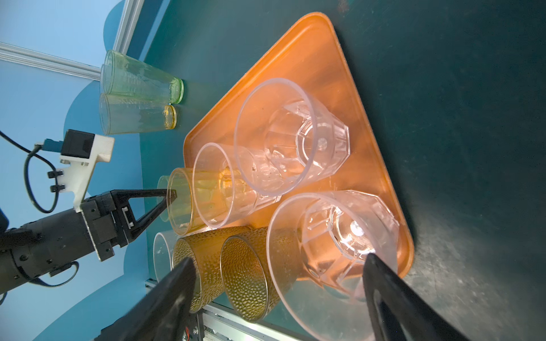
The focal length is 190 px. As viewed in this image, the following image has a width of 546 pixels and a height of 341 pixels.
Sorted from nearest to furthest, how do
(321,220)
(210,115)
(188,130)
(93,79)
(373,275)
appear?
(373,275) < (321,220) < (210,115) < (188,130) < (93,79)

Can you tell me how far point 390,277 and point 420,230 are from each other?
0.111 metres

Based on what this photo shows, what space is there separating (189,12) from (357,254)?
57.1 cm

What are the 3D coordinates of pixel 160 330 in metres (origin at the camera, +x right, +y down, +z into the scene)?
(-0.044, 0.062, 0.073)

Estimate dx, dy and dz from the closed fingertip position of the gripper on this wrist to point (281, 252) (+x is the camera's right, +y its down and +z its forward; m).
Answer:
(0.007, 0.022, 0.059)

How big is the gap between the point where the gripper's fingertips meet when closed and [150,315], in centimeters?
5.1

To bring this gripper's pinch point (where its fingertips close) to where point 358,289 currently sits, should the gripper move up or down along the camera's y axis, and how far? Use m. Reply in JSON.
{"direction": "down", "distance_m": 0.045}

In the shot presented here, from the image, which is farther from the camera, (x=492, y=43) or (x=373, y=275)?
(x=492, y=43)

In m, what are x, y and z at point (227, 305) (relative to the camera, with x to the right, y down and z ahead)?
(-0.085, 0.251, 0.344)

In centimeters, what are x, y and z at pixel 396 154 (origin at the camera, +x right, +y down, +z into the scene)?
(10.9, -0.1, 17.1)

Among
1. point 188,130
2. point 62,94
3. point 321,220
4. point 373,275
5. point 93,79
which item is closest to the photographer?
point 373,275

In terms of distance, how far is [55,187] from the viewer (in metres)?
0.227

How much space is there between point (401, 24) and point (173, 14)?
59.3 centimetres

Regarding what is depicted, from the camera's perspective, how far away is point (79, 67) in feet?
2.225

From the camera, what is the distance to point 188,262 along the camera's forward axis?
0.295ft

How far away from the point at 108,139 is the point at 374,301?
1.065ft

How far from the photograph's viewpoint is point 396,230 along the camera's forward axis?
0.520 ft

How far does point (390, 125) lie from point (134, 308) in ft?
0.664

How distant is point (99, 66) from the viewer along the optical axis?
71.8 cm

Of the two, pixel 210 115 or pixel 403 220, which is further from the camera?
pixel 210 115

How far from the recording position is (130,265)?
648 millimetres

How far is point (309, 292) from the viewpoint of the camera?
0.146 meters

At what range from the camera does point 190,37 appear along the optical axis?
0.452m

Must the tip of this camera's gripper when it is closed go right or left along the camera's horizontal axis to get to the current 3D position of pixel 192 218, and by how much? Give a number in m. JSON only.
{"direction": "left", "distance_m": 0.097}

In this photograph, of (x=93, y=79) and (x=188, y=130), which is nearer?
(x=188, y=130)

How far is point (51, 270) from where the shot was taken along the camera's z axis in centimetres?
21.8

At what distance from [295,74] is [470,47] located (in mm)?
159
